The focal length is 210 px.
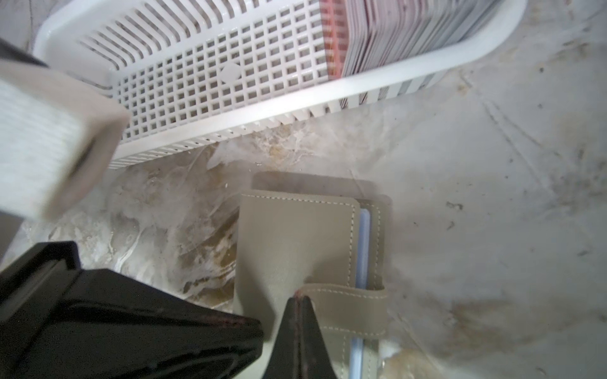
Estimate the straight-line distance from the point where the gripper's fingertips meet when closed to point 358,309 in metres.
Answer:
0.027

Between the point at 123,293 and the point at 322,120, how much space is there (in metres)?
0.124

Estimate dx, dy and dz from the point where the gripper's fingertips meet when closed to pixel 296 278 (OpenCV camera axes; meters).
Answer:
(-0.002, -0.008, 0.014)

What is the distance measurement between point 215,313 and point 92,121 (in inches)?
3.34

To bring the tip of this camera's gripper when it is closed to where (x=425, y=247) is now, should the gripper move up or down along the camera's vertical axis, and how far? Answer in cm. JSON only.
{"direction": "up", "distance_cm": 2.2}

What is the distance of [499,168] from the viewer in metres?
0.102

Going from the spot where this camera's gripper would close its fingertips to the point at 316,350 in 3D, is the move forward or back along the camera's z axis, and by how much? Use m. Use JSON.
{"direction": "back", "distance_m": 0.030}

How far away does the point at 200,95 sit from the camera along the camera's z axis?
0.154 m

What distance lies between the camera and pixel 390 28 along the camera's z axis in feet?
0.222

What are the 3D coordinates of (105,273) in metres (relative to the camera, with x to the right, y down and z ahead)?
(-0.083, 0.034, 0.091)

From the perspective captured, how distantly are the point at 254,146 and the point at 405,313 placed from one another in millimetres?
126

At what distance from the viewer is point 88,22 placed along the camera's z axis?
14.3 cm

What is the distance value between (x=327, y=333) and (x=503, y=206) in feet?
0.331

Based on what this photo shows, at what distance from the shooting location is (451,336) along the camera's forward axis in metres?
0.104

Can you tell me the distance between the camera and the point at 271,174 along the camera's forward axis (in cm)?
13.8

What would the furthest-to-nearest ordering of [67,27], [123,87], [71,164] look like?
[123,87], [67,27], [71,164]

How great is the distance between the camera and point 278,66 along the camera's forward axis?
0.135 metres

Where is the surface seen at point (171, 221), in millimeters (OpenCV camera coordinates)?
(-96, 23, 160)

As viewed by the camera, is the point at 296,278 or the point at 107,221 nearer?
the point at 296,278

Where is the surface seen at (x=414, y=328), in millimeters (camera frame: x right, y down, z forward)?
(60, 67, 109)

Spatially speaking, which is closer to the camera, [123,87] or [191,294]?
[191,294]

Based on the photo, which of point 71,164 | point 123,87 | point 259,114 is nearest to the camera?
point 71,164

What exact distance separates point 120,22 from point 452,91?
0.700 ft

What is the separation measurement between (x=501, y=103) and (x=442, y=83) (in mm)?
28

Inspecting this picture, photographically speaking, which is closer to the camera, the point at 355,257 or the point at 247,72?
the point at 355,257

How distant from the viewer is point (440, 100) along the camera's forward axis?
0.111 metres

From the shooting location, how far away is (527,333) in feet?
0.315
